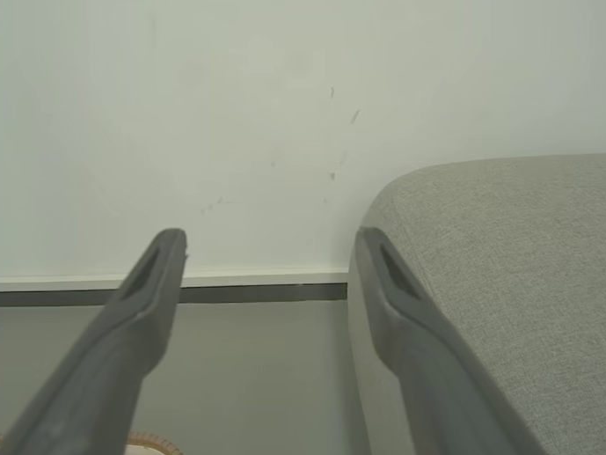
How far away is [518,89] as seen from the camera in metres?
0.579

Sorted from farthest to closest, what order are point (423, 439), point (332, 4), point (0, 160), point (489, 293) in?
1. point (0, 160)
2. point (332, 4)
3. point (489, 293)
4. point (423, 439)

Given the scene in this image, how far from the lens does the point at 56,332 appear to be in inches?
28.84

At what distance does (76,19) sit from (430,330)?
0.618 metres

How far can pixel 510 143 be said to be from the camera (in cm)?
61.9

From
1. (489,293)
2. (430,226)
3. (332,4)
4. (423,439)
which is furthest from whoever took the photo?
(332,4)

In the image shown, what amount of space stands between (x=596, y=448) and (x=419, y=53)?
0.479 meters

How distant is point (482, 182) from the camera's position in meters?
0.432

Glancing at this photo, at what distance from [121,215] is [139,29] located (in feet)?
0.939

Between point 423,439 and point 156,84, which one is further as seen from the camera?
point 156,84

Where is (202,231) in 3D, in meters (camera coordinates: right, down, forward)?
(-0.164, 0.006, 0.694)

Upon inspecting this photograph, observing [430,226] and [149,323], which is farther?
[430,226]

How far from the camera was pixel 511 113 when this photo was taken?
23.48 inches

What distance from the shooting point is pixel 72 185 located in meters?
0.650

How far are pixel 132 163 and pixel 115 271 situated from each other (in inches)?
8.56

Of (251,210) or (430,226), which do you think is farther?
(251,210)

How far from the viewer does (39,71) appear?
1.837 ft

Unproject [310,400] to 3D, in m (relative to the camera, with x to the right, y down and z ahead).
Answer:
(0.010, 0.248, 0.611)

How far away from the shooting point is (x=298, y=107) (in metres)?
0.591

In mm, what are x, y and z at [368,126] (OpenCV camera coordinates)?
(92, -144, 605)

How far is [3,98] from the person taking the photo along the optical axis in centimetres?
57.8

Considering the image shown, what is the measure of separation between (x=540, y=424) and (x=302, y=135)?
1.528ft

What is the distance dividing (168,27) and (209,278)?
0.397m
